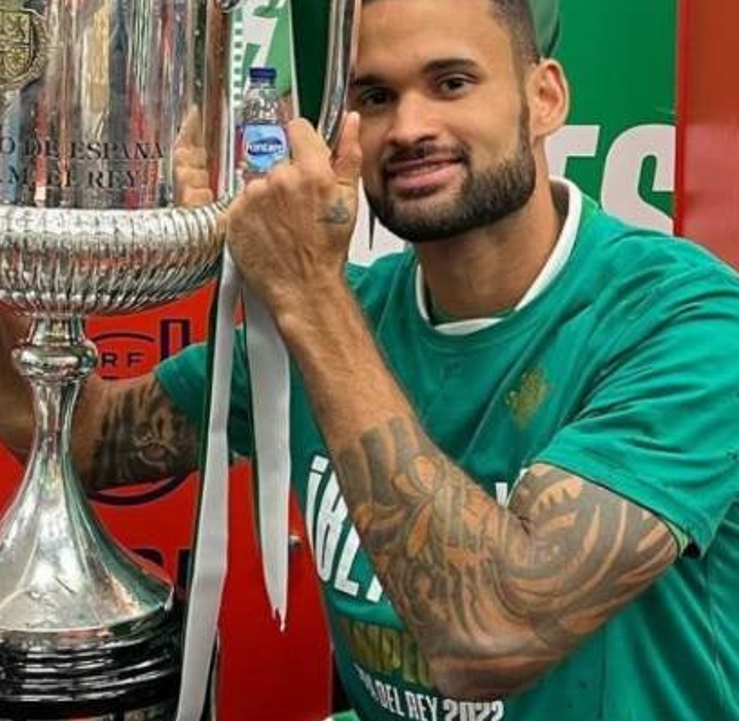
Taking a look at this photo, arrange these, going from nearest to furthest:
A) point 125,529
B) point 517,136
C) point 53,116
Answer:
1. point 53,116
2. point 517,136
3. point 125,529

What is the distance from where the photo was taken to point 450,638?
1.26 m

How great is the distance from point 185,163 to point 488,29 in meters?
0.32

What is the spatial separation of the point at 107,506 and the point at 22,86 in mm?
1211

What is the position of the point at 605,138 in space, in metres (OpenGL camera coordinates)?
(0.34, 0.32, -2.44)

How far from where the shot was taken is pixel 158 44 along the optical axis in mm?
1249

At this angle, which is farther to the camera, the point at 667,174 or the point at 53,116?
the point at 667,174

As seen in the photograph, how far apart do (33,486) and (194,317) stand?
0.99 m

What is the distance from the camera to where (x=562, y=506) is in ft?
4.16

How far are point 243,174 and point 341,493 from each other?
300mm

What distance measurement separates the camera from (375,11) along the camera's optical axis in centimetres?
145

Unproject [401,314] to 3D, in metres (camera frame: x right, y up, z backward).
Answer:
(0.03, 0.04, -1.57)

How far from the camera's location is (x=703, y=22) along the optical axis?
230 cm

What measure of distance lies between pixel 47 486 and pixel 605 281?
501 millimetres

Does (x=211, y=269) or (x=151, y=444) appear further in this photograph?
(x=151, y=444)

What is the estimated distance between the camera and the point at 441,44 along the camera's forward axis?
1.42 m

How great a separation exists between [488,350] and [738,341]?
219mm

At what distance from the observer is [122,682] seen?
4.29 feet

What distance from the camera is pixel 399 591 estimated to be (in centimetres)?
128

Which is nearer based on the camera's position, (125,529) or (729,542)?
(729,542)

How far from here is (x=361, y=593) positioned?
1492 mm

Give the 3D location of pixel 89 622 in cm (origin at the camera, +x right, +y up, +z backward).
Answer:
(-22, -20, -133)

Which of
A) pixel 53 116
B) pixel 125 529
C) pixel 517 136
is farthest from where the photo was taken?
pixel 125 529
